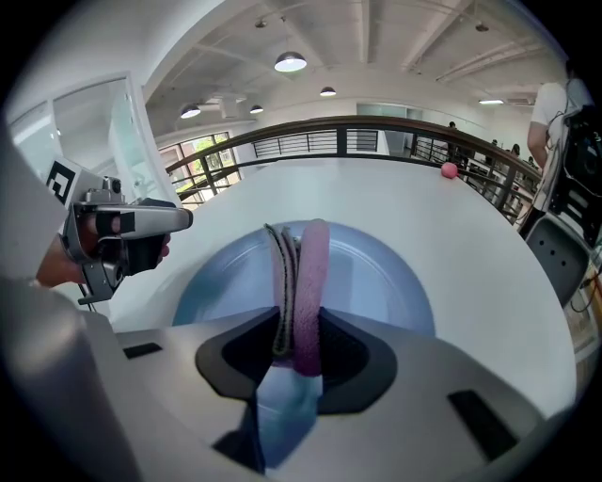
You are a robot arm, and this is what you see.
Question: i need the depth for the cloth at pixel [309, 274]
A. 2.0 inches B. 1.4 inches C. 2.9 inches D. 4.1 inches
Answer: D.

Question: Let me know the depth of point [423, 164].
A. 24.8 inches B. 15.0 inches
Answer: A.

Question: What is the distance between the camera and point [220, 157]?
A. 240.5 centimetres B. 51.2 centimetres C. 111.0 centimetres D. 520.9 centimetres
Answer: D.

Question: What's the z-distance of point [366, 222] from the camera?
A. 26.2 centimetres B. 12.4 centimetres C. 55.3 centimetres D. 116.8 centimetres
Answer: A.

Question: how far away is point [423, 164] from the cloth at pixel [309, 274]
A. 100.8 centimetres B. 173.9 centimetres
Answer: A.

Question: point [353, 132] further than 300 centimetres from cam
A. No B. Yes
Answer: B.

